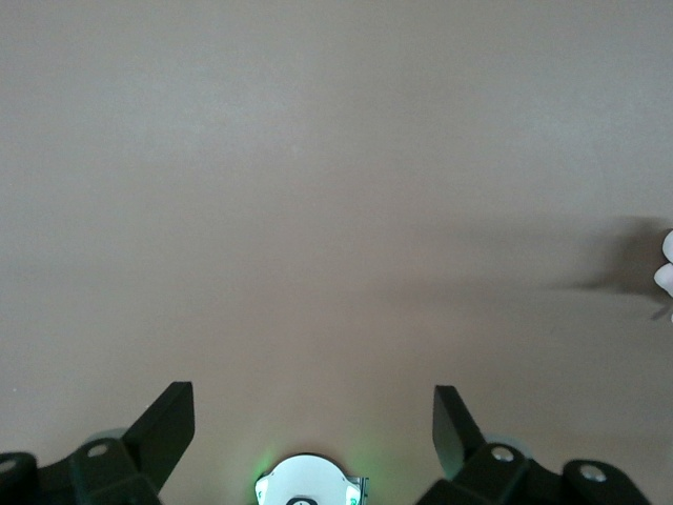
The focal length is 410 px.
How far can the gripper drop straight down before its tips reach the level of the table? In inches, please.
Around 17.4 inches
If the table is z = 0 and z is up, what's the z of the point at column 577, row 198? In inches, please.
Around 0.0 inches
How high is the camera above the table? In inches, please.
Around 23.2 inches
